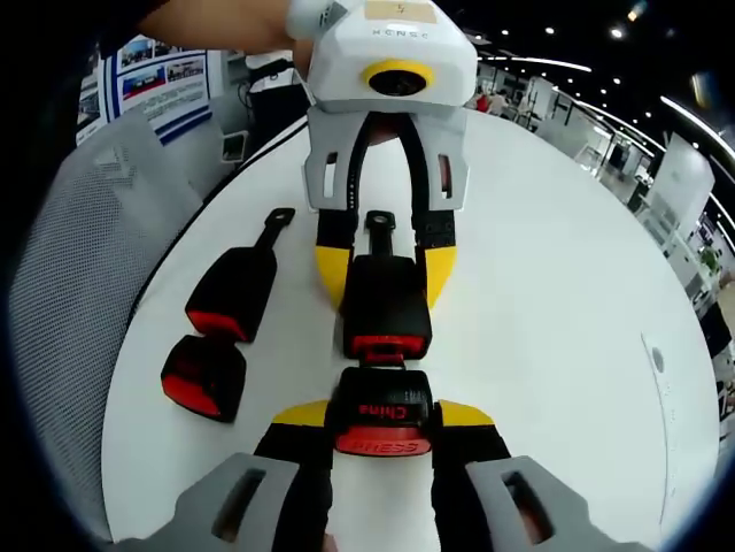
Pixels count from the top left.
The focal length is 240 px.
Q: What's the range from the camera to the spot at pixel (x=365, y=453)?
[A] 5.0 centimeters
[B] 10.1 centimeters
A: B
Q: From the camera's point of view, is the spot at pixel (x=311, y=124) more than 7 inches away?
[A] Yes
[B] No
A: B
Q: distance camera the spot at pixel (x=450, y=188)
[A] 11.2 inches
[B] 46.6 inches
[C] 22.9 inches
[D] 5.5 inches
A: D
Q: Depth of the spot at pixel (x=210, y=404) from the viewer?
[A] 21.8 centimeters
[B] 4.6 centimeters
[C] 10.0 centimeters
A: C
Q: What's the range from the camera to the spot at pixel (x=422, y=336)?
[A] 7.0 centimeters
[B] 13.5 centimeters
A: B
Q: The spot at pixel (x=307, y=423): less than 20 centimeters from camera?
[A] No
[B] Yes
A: B
